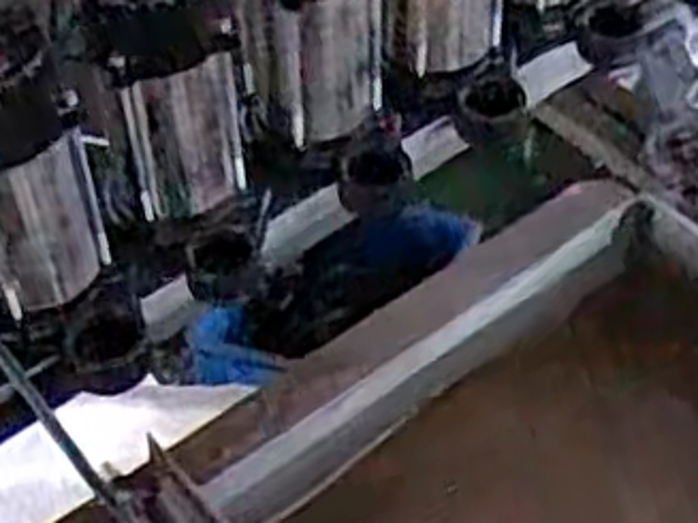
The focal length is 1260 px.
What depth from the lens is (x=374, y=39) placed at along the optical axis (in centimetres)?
91.7

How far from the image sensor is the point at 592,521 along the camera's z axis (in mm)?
910

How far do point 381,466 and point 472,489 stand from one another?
0.228ft

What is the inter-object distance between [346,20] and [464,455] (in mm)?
328

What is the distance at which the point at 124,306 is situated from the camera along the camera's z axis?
865 millimetres

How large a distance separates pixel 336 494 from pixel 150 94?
0.320 meters

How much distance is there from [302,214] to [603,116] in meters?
0.966

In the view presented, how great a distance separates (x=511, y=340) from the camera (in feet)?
3.101

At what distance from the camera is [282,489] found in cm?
86.7

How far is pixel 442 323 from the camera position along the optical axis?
92.0cm

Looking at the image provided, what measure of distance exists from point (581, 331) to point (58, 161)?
0.402m

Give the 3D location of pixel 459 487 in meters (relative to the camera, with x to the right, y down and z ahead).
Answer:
(0.081, 0.166, 0.928)

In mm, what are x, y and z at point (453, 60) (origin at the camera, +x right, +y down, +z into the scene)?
(82, -158, 985)

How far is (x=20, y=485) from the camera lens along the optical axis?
1.409 metres

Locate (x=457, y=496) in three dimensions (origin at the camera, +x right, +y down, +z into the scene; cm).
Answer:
(8.0, 17.2, 92.7)

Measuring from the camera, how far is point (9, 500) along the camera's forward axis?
4.645ft

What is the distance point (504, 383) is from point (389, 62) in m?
0.257

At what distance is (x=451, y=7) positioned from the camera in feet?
3.120
